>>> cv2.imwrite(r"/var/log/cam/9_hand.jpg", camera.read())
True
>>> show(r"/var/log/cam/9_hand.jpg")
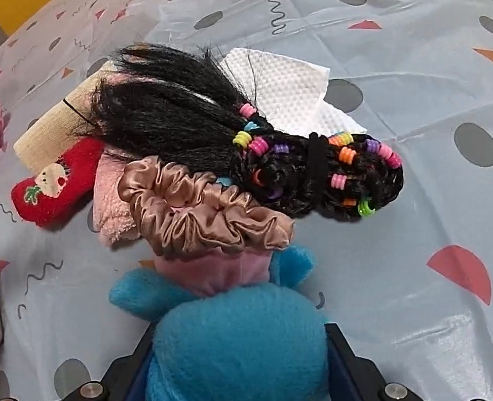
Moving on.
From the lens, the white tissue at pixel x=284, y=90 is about 0.18 m away.
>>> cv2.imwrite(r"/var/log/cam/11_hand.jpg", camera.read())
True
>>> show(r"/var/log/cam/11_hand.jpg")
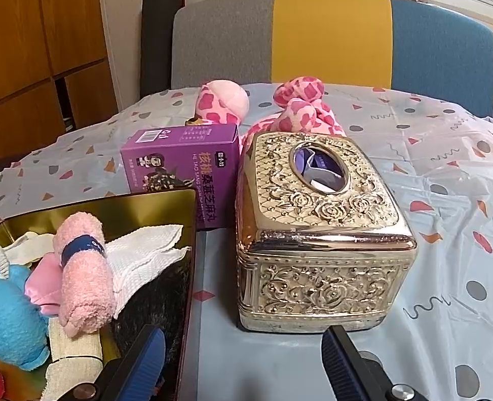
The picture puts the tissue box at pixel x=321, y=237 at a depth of 0.18 m.
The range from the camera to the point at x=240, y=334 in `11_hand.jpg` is 0.22 m.
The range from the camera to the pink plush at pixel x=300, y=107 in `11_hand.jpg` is 0.31 m.
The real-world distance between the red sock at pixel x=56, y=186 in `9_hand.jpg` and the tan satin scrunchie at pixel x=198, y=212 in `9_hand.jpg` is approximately 0.14 m.
